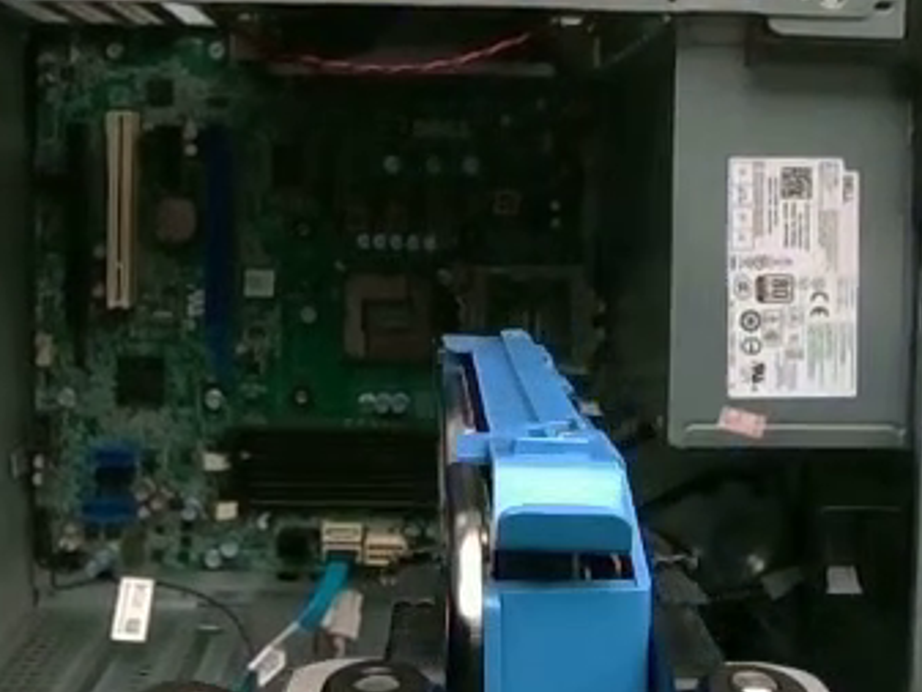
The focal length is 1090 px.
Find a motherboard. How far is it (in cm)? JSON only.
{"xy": [272, 225], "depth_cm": 48.3}
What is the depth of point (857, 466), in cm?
37.1
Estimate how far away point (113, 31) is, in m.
0.477
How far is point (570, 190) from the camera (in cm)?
48.3
